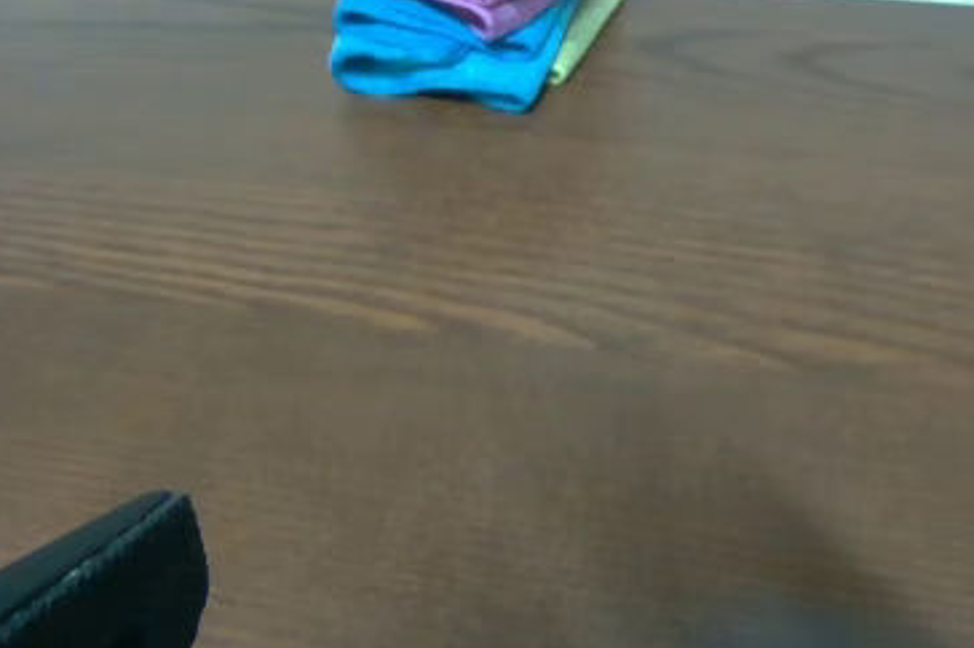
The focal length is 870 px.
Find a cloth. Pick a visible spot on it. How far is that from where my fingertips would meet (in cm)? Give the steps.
Where the fingertips would meet: pixel (587, 542), depth: about 9.5 cm
Cloth: pixel (408, 49), depth: about 45.4 cm
Forward = object depth - fingertip depth = 45.4 - 9.5 = 35.9 cm
Right of the fingertips: about -9.7 cm
Down from the fingertips: about -13.0 cm
Distance = sqrt(forward^2 + right^2 + down^2) = sqrt(35.9^2 + (-9.7)^2 + (-13.0)^2) = 39.4 cm
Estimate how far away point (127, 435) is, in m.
0.292
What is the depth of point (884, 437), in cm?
30.0
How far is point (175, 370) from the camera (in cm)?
31.5
